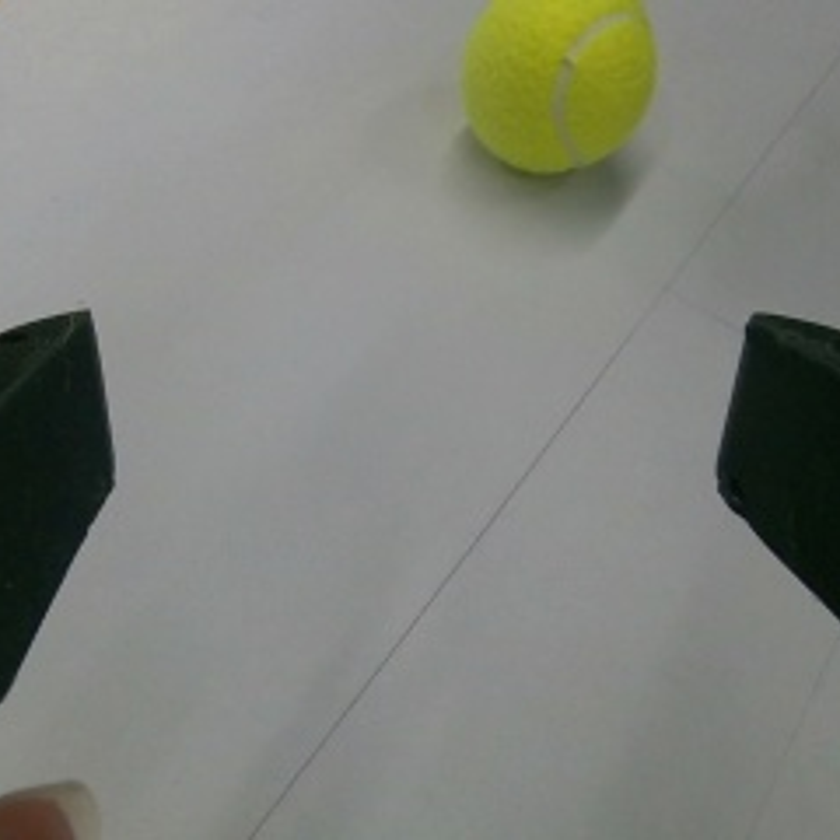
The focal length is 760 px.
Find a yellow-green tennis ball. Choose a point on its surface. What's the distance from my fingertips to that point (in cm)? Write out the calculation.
Where the fingertips would meet: pixel (401, 387), depth ≈ 10.8 cm
Yellow-green tennis ball: pixel (561, 54), depth ≈ 23.4 cm
Forward = object depth − fingertip depth = 23.4 − 10.8 = 12.6 cm
Right of the fingertips ≈ 5.5 cm
Down from the fingertips ≈ -10.9 cm
Total distance = √(forward² + right² + down²) = √(12.6² + 5.5² + (-10.9)²) = 17.5 cm
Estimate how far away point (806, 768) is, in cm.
18.6
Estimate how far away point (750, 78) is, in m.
0.325
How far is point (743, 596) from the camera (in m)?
0.207
